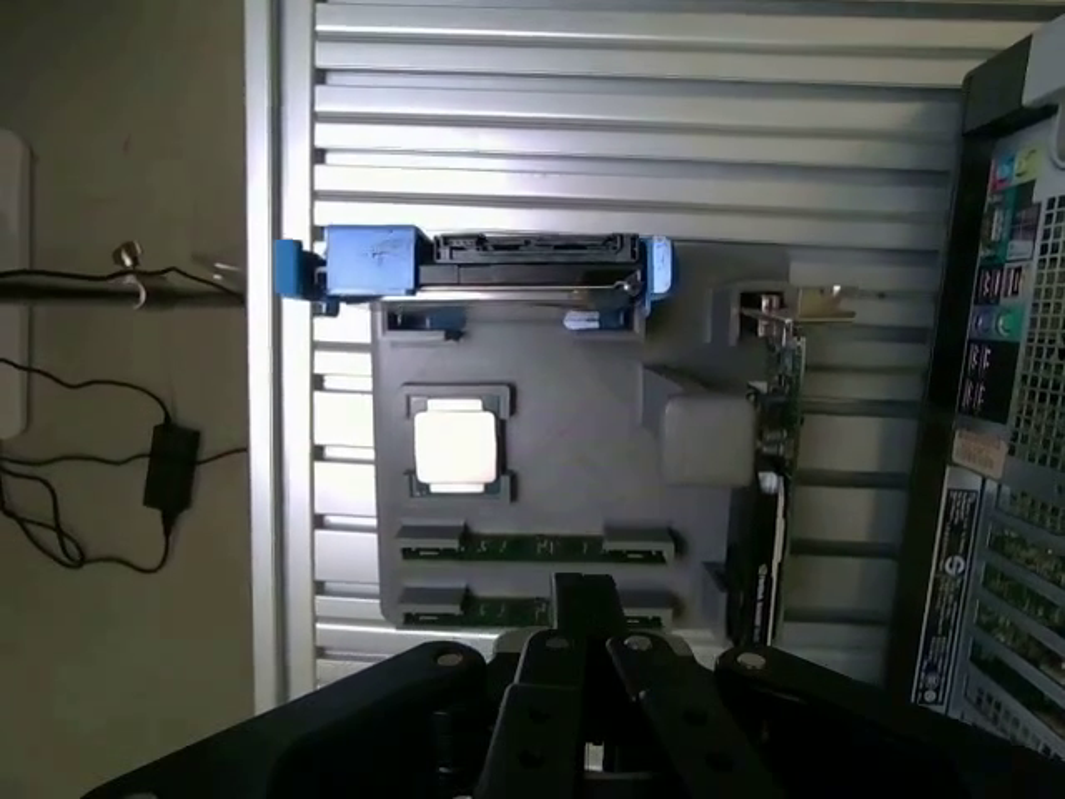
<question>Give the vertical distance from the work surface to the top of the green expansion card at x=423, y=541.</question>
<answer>0.032m</answer>
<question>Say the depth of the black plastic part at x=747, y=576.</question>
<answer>0.285m</answer>
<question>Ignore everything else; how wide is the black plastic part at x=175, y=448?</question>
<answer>0.090m</answer>
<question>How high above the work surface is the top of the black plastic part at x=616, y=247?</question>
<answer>0.158m</answer>
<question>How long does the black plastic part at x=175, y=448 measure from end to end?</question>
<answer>0.185m</answer>
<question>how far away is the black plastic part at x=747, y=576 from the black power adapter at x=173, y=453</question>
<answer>1.251m</answer>
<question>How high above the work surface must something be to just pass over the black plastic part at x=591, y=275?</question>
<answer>0.158m</answer>
